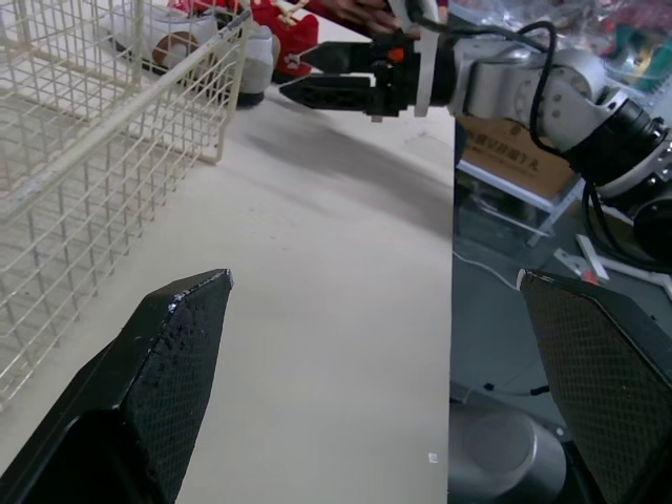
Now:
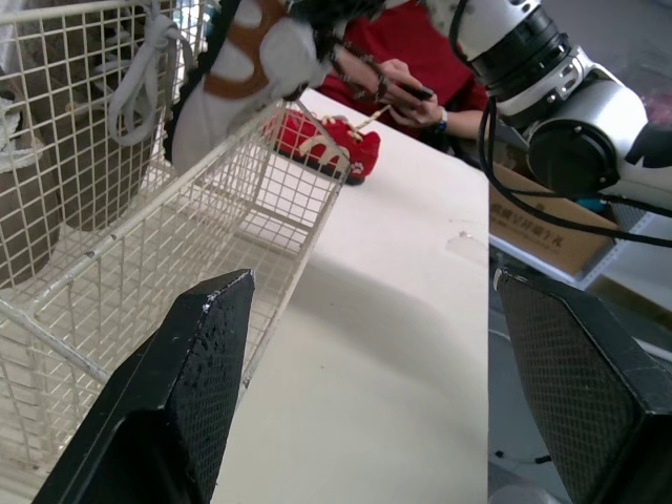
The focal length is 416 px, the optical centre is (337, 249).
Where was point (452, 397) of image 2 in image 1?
[409, 313]
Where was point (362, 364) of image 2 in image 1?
[292, 280]
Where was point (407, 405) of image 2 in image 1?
[351, 325]
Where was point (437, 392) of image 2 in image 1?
[390, 308]
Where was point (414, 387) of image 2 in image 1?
[360, 304]
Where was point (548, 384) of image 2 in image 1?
on the gripper
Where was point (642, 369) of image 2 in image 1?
on the gripper
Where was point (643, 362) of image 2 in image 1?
on the gripper
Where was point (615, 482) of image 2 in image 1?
on the gripper
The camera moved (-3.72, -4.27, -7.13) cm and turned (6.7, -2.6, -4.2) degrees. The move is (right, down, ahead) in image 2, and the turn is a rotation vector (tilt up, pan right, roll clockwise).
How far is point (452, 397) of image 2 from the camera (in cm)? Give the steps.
In image 1: (409, 313)
Lens distortion: small
Corrected for the turn = (409, 313) rotated by (-6.7, 2.6, 4.2) degrees = (424, 371)
Parallax in x = 424 - 452 = -28 px
Pixels from centre = 424 - 337 = 87 px
Depth = (focal length * move right - pixels from centre * move ahead) / parallax = (416 * (-3.72) - 87 * (-7.13)) / (-28) = (-1547.52 - (-620.31)) / (-28) = -927.21 / (-28) = 33.1 cm
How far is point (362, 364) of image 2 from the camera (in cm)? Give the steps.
In image 1: (292, 280)
Lens distortion: small
Corrected for the turn = (292, 280) rotated by (-6.7, 2.6, 4.2) degrees = (307, 327)
Parallax in x = 307 - 362 = -55 px
Pixels from centre = 307 - 337 = -30 px
Depth = (focal length * move right - pixels from centre * move ahead) / parallax = (416 * (-3.72) - (-30) * (-7.13)) / (-55) = (-1547.52 - 213.9) / (-55) = -1761.42 / (-55) = 32.0 cm
